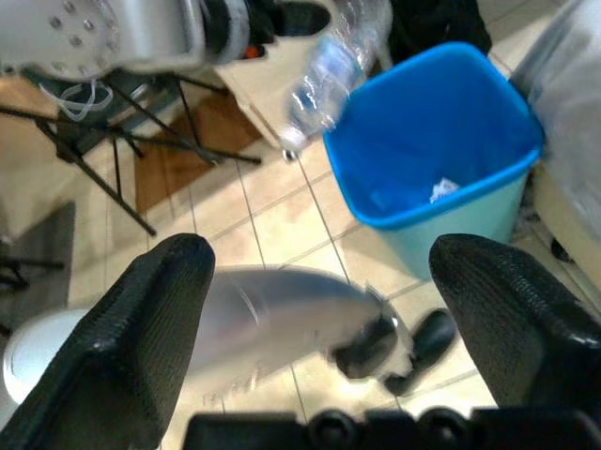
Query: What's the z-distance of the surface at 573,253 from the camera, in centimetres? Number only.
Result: 53.0
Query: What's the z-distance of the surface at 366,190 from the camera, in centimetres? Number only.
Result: 70.1
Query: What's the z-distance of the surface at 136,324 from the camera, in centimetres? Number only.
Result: 6.4
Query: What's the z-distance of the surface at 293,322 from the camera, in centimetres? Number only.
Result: 30.5
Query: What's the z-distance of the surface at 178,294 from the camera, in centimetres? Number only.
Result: 7.7
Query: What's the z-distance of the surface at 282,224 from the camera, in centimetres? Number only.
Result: 104.4
